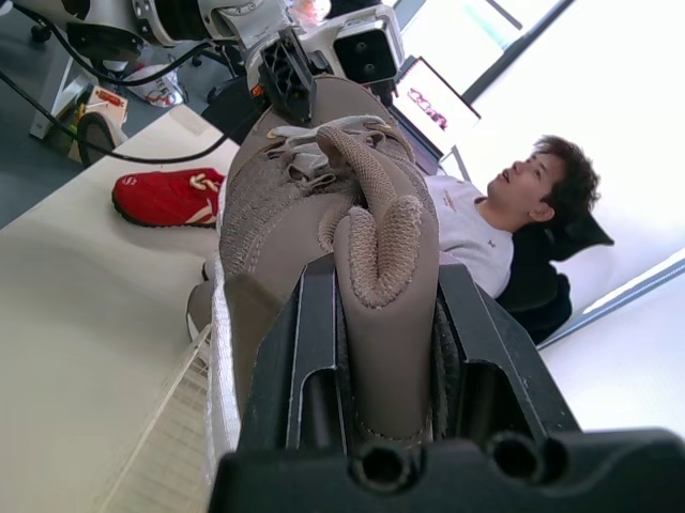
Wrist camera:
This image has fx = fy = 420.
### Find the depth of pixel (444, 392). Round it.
3 in

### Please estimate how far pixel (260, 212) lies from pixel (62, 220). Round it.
16 in

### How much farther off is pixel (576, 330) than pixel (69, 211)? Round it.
23 in

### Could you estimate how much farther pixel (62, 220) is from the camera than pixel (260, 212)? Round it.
12 in

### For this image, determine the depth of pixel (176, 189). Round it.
20 in

